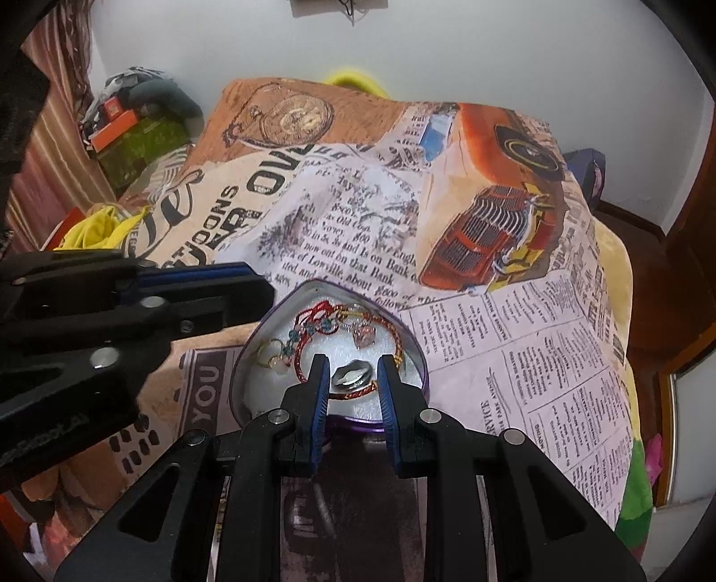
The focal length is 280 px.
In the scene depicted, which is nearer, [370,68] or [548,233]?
[548,233]

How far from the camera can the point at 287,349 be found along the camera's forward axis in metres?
0.15

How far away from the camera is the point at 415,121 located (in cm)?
48.3

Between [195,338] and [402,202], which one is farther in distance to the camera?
[402,202]

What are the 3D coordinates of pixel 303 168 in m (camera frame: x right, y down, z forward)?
(-0.043, -0.120, 0.238)

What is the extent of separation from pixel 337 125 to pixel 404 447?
0.47 metres

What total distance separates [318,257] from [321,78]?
1.25 meters

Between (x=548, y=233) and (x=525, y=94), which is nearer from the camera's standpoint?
(x=548, y=233)

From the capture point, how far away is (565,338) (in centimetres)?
14.8

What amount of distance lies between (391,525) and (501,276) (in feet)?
0.62

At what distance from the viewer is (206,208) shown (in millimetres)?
255

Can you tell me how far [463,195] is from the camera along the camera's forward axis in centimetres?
24.4

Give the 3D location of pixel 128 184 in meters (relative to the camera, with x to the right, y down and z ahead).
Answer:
(-1.270, -0.648, 1.118)

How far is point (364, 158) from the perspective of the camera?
0.918ft

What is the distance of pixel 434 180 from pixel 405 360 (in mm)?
188

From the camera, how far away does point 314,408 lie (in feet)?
0.28

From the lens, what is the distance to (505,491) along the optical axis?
50mm
